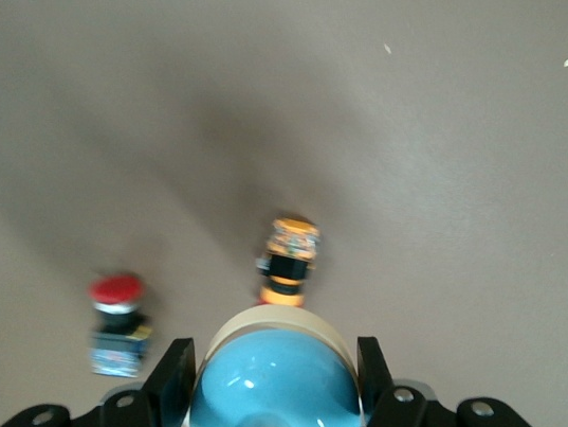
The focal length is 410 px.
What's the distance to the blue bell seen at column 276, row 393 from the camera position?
12.4 cm.
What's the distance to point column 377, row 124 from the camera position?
30.1 cm.
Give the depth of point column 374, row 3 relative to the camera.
28.3 cm.
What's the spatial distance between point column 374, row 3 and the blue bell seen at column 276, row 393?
26.6 cm.
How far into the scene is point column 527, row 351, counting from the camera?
32.6 cm.
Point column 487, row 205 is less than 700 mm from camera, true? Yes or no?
Yes.
